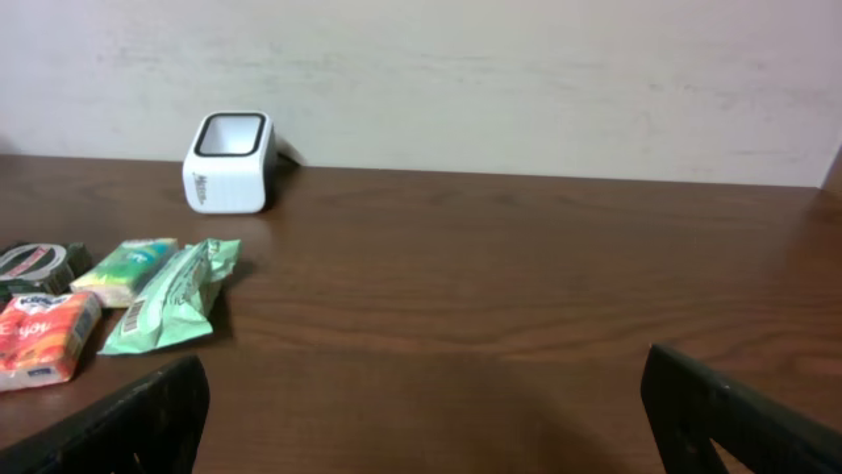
**How far away from the fingertips is the teal packet at (165, 317), in mm? Digits only.**
271

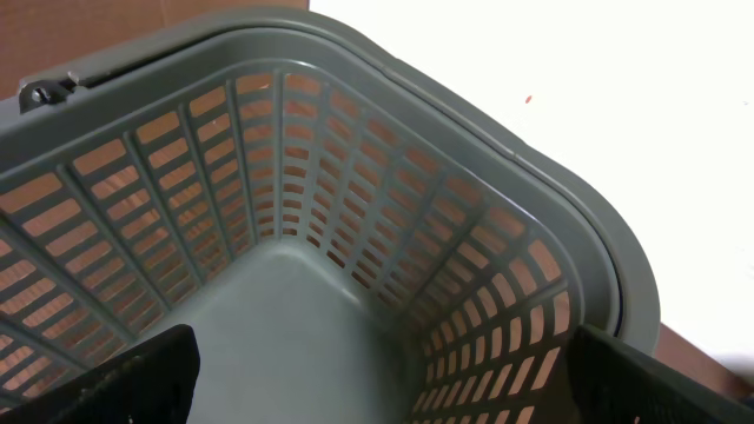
**How far away from the fingertips is the grey basket at (255, 176), in mm? Digits only.**
257

